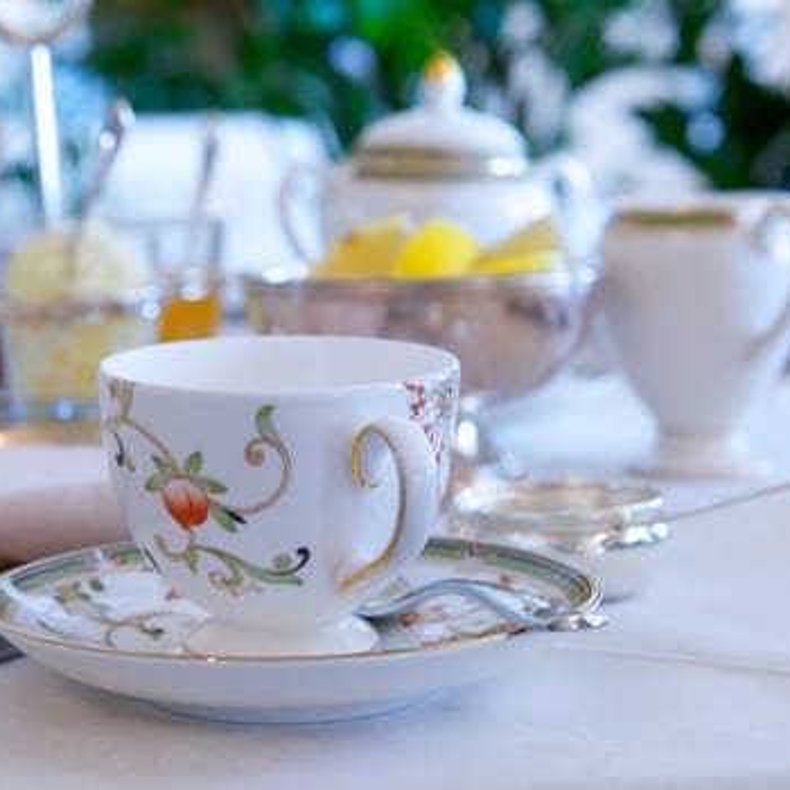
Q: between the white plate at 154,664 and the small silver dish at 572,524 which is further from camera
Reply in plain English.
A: Looking at the white plate at 154,664 and the small silver dish at 572,524, the one further back is the small silver dish.
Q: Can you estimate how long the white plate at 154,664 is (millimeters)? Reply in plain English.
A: Judging from the image, the white plate at 154,664 is about 136 mm long.
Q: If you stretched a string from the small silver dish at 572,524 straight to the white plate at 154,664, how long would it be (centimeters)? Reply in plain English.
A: Taking depth into account, the small silver dish at 572,524 and the white plate at 154,664 are 16.6 cm apart.
